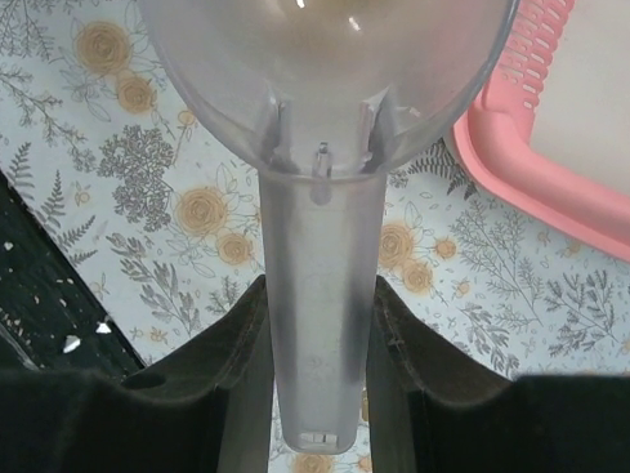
Depth comparison of the spot at pixel (x=181, y=102) and the spot at pixel (x=262, y=121): the farther is the spot at pixel (x=181, y=102).
Of the spot at pixel (x=117, y=303) and the spot at pixel (x=226, y=371), the camera is closer to the spot at pixel (x=226, y=371).
A string stretched from the spot at pixel (x=117, y=303) to the spot at pixel (x=226, y=371) would measure 15 inches.
The vector from the spot at pixel (x=509, y=47) to the spot at pixel (x=253, y=200) has a length of 9 inches.
The depth gap between the spot at pixel (x=509, y=47) and the farther spot at pixel (x=253, y=200) is 3 inches.
The camera is separated from the spot at pixel (x=537, y=316) by 20 inches.
